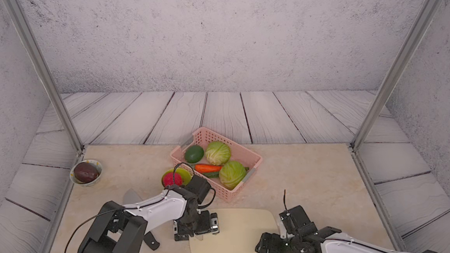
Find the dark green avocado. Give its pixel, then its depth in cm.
(193, 153), 115.0 cm
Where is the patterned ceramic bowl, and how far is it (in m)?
(97, 164), 1.118 m
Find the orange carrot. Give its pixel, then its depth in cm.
(200, 168), 112.0 cm
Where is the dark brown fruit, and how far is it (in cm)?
(84, 171), 106.5 cm
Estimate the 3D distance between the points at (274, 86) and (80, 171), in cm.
76.6
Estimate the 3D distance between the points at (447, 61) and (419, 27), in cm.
14.8
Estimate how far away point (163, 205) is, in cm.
63.5
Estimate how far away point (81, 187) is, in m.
1.07
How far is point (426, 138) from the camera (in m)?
0.89
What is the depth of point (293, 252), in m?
0.76
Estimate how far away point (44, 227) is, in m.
1.02
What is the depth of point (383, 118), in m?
1.10
